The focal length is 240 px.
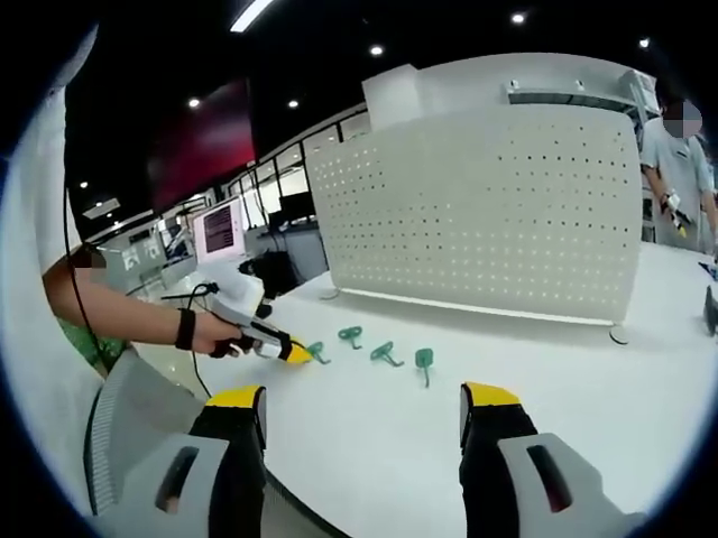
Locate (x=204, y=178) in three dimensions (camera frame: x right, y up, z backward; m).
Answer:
(-0.538, 0.337, -0.626)

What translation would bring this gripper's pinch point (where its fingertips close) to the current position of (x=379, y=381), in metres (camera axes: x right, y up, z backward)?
(0.013, -0.094, -0.189)

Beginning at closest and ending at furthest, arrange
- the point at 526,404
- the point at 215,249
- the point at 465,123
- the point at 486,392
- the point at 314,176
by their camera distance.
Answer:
the point at 486,392 < the point at 526,404 < the point at 465,123 < the point at 314,176 < the point at 215,249

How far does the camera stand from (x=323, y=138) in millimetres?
3909

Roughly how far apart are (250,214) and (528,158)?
20.076 feet

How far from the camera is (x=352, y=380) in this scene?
328mm

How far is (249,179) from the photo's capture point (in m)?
5.285

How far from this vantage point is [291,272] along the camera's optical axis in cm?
268.7

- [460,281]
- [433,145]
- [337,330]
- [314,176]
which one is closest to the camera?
[433,145]

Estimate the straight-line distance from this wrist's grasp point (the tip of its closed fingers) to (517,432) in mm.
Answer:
83

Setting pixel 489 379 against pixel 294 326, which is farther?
pixel 294 326

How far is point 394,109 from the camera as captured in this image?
2.292 meters

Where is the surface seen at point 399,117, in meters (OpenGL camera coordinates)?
(0.438, 1.887, -2.303)

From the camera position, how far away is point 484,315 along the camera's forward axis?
406 millimetres

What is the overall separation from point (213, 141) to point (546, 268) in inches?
37.58

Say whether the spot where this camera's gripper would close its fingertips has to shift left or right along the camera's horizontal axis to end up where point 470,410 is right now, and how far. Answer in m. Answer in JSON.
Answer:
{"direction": "right", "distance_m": 0.033}

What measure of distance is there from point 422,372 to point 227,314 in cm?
28.9

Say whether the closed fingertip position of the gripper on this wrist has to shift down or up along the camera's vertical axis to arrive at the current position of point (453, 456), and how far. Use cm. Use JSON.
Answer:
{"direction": "down", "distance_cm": 13.1}

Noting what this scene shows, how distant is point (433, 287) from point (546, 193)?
0.952 ft

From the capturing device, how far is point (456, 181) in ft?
1.175

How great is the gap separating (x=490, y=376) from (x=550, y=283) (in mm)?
199

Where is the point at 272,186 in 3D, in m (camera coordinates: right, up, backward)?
(-2.103, 2.112, -4.945)

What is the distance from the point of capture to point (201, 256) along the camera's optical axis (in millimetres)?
847

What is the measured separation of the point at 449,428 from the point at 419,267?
323 mm

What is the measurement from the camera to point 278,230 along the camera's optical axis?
279.8 cm

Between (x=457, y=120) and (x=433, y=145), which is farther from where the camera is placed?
(x=433, y=145)

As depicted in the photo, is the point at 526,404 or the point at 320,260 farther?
the point at 320,260
